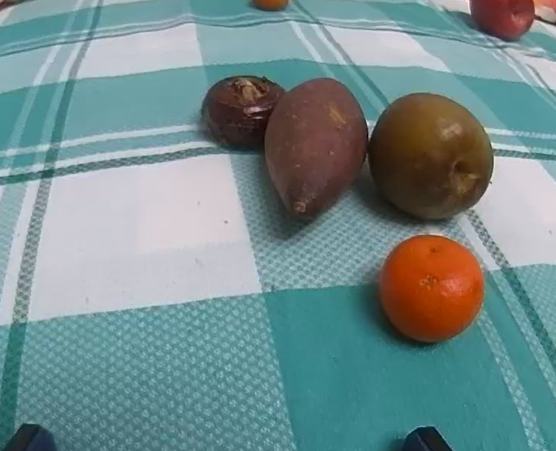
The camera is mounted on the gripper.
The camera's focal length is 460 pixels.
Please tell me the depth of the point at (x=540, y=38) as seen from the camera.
The camera is 448 mm from the point at (x=540, y=38).
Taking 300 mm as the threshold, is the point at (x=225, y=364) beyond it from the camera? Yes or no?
no
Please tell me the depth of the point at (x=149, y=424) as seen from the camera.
The point at (x=149, y=424) sits about 109 mm away.
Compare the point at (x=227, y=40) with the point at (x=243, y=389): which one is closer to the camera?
The point at (x=243, y=389).
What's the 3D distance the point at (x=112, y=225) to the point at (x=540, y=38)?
roughly 519 mm
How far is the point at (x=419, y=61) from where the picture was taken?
It's 309 mm away.
